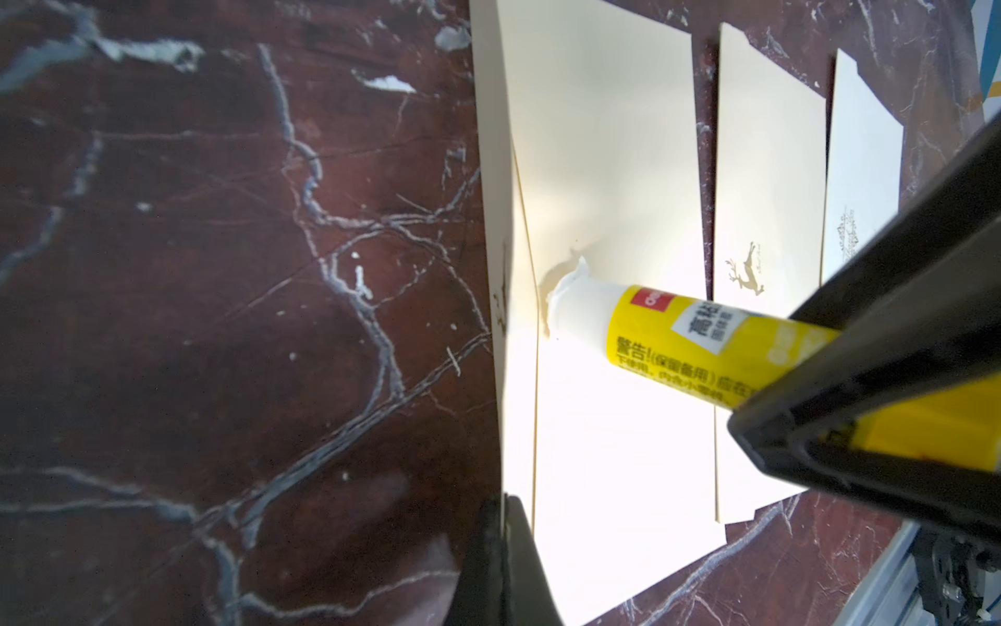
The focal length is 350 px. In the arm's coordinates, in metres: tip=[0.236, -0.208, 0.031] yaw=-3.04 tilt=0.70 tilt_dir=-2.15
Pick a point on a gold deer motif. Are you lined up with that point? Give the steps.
Gold deer motif: at (748, 283)
Where the gripper would land if lowered vertically: (473, 485)
Error right in the image ≈ 0.149 m
Error up in the image ≈ 0.068 m
Image right, in the arm's axes = (cos(yaw), sin(yaw)) = (cos(-3.04), sin(-3.04)) = (-0.995, -0.101)
Image up, in the arm's axes = (-sin(yaw), cos(yaw)) = (0.101, -0.995)
Move = error right × image right + error up × image up = 0.149 × (-0.995, -0.101) + 0.068 × (0.101, -0.995) = (-0.141, -0.083) m
Goal = tip + move = (0.236, -0.208) + (-0.141, -0.083) = (0.095, -0.291) m
Distance to move = √((-0.141)² + (-0.083)²) = 0.164 m
Lined up (within 0.02 m)? 0.164 ≥ 0.02, so no
